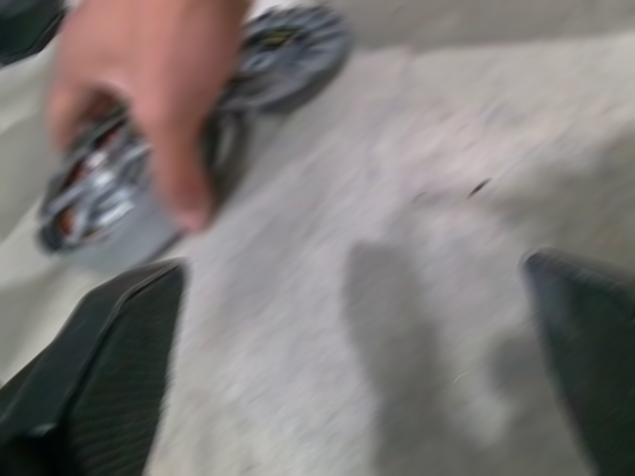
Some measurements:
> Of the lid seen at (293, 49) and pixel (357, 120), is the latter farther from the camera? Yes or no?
no
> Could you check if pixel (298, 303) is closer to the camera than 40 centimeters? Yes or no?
yes
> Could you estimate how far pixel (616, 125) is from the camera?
13.1 centimeters
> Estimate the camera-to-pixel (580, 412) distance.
8.4 centimeters
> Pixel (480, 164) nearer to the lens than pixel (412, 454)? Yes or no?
no
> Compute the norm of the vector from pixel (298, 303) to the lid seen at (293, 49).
11.8 centimeters
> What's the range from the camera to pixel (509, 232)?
13.4 centimeters
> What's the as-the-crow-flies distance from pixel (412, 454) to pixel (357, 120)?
11.6 centimeters
